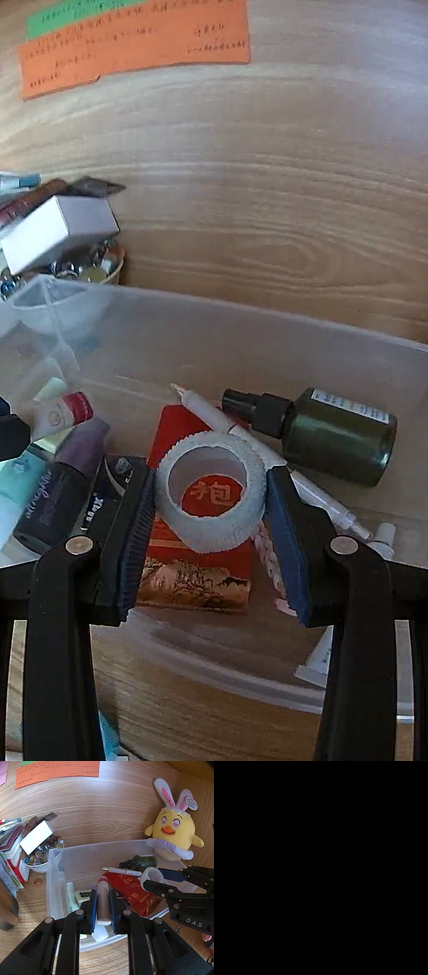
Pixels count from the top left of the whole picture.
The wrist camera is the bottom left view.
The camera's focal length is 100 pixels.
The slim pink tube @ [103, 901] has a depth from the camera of 10.8 cm.
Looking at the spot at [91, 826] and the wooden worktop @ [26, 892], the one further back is the spot at [91, 826].
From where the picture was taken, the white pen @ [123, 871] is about 22.0 cm away.
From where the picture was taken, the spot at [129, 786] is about 21.2 cm away.
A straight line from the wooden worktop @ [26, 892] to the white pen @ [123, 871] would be 22.7 cm long.
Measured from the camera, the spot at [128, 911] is 8.0 cm away.
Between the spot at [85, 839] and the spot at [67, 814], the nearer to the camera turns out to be the spot at [67, 814].
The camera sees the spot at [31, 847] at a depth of 15.8 cm.
